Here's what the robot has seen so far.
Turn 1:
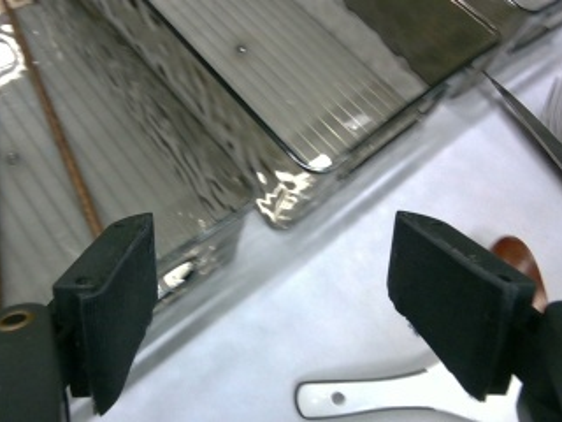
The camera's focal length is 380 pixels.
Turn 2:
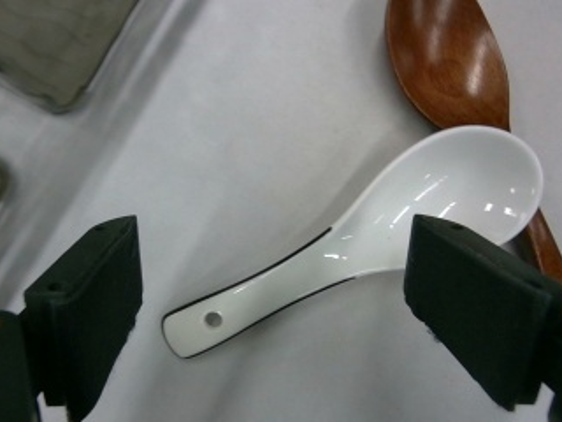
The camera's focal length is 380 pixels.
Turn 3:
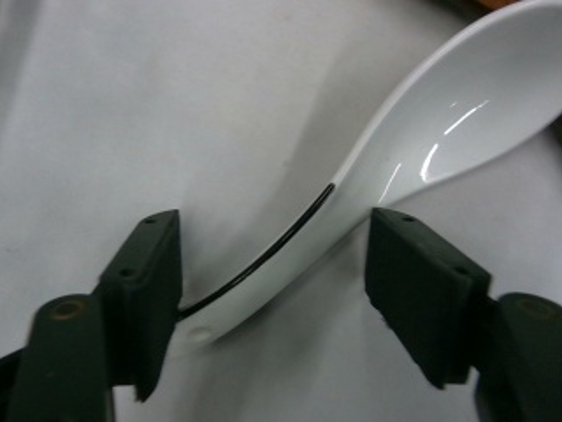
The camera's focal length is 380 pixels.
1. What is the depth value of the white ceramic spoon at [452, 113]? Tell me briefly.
Roughly 9.5 cm.
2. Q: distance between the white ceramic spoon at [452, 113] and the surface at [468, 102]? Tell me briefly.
Around 0.4 cm, point to point.
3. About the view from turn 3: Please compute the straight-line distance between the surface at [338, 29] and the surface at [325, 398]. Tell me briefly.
I get 10.8 cm.
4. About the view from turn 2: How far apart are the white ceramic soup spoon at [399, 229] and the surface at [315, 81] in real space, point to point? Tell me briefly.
Approximately 6.4 cm.
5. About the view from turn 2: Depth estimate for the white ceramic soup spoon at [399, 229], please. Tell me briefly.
That's 13.8 cm.
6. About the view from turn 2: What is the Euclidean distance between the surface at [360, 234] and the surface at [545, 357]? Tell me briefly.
Roughly 7.2 cm in a straight line.
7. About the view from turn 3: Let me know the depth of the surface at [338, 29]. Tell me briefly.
I'd estimate 11.2 cm.
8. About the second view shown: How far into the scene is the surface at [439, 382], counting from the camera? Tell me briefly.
About 14.2 cm.
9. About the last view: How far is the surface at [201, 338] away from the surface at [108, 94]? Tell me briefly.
Around 7.6 cm.
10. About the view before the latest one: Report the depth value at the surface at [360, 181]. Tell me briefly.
14.7 cm from the camera.
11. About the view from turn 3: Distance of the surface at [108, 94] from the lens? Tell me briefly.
About 10.6 cm from the camera.
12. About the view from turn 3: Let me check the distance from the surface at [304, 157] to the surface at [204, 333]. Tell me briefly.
Roughly 5.8 cm in a straight line.
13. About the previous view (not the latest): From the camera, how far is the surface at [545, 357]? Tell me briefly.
That's 6.9 cm.
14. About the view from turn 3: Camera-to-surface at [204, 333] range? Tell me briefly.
About 10.8 cm.
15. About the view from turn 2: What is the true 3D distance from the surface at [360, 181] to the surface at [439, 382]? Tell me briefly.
About 7.7 cm apart.
